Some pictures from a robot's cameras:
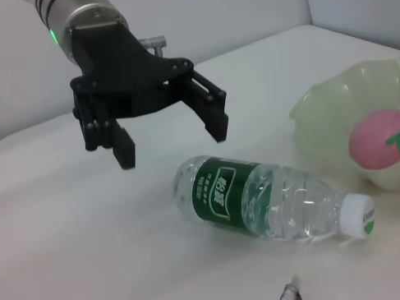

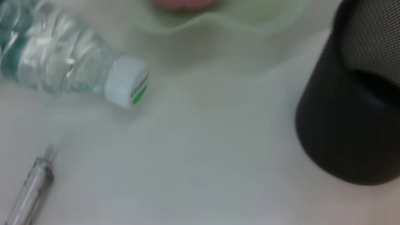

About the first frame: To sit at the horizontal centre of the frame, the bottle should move left.
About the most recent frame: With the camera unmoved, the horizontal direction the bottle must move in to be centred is right.
